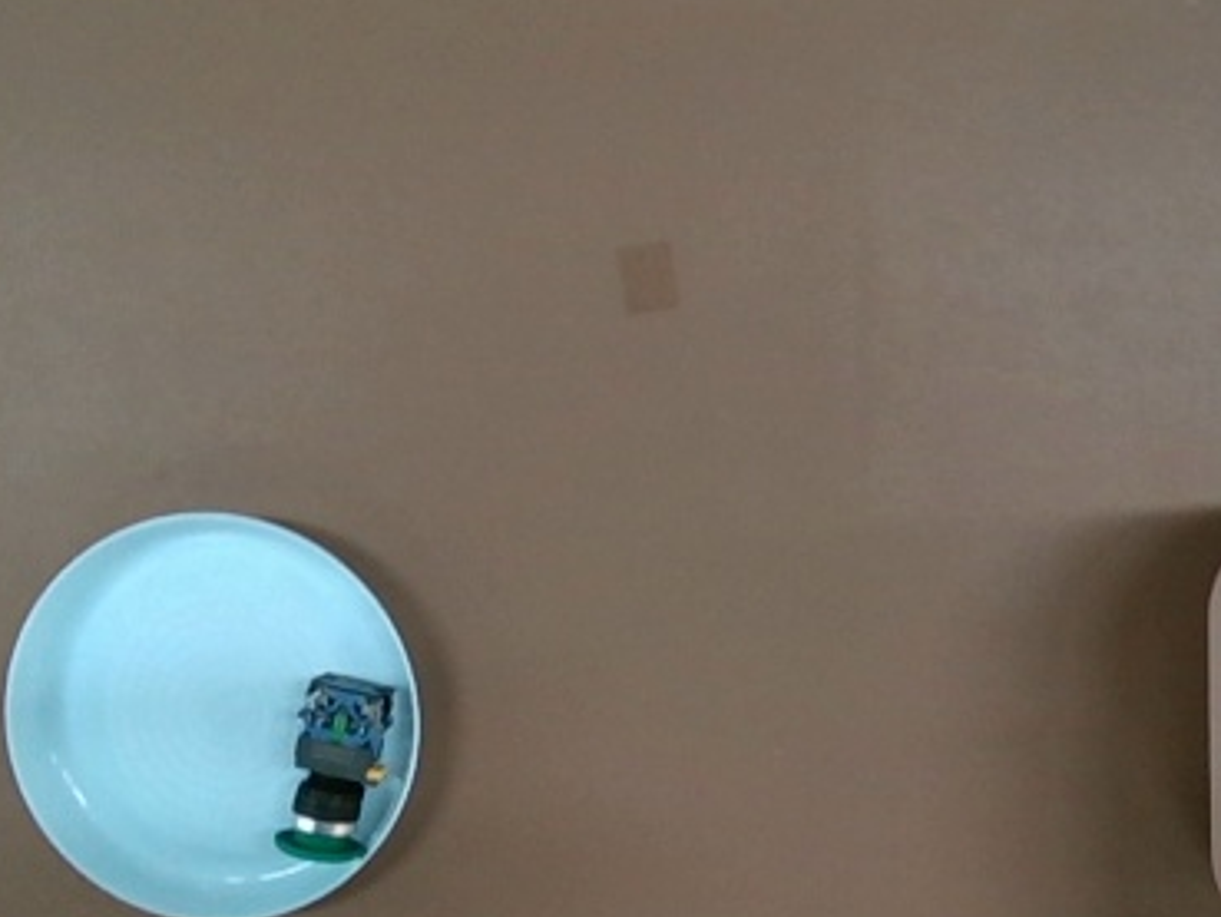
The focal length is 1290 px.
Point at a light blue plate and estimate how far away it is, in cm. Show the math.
Pixel: (170, 653)
Opposite edges: (8, 718), (418, 718)
Apparent size = 418 - 8 = 410 px
True size ≈ 18.5 cm
Depth = focal length · true size / apparent size = 1290 · 18.5 / 410 = 58.2 cm
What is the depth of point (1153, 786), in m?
0.587
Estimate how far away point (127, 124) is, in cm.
56.2
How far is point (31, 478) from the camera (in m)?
0.577
